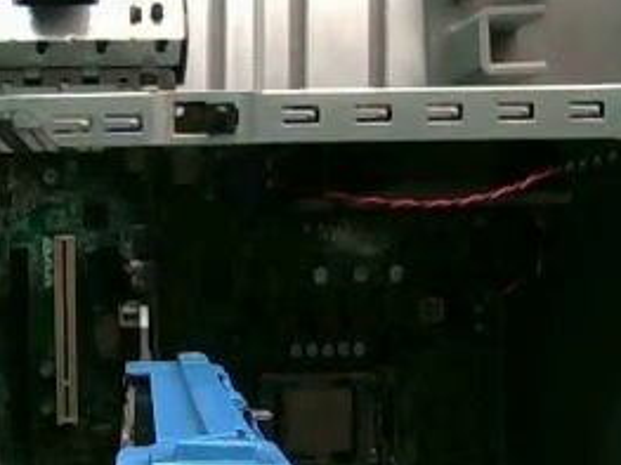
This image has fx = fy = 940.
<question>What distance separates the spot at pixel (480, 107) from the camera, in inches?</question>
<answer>11.7 inches</answer>
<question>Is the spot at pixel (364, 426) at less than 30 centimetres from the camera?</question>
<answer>no</answer>
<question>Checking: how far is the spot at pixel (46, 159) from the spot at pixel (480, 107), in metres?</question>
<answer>0.211 metres</answer>
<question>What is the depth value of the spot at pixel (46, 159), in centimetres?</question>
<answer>41.9 centimetres</answer>
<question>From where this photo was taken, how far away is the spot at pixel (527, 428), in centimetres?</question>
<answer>45.2 centimetres</answer>
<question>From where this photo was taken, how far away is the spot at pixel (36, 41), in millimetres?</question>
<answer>308 millimetres</answer>
